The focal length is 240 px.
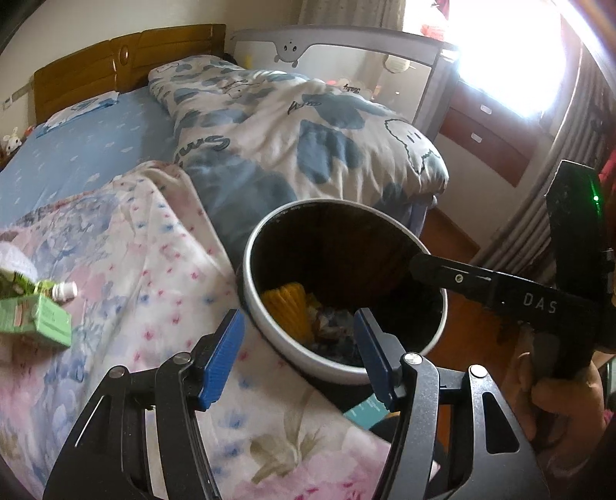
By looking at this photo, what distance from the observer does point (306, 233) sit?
0.280m

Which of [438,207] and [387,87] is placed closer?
[387,87]

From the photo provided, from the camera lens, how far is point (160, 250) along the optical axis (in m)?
0.209

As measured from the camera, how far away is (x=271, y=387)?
0.144 meters

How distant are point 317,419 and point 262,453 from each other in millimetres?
44

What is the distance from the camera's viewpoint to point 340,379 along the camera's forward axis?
0.151 meters

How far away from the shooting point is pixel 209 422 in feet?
0.388

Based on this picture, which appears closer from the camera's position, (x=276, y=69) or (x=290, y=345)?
(x=290, y=345)

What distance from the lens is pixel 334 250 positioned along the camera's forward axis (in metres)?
0.307

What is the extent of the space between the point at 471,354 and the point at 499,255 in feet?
2.060

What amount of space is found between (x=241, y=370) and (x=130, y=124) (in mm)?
1054

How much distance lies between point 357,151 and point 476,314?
1.242 m

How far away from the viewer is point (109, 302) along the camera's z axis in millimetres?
160

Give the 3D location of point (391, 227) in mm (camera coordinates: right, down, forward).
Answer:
(115, -31, 272)

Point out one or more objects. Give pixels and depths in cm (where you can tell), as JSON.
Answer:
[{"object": "bin", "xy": [385, 227], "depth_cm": 27.6}, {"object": "bed", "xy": [116, 269], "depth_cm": 18.4}, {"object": "green carton", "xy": [39, 319]}]

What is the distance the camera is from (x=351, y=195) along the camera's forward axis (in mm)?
342

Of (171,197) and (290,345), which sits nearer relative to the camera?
(290,345)

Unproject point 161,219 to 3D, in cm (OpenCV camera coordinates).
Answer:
(-15.4, -3.7, 23.7)
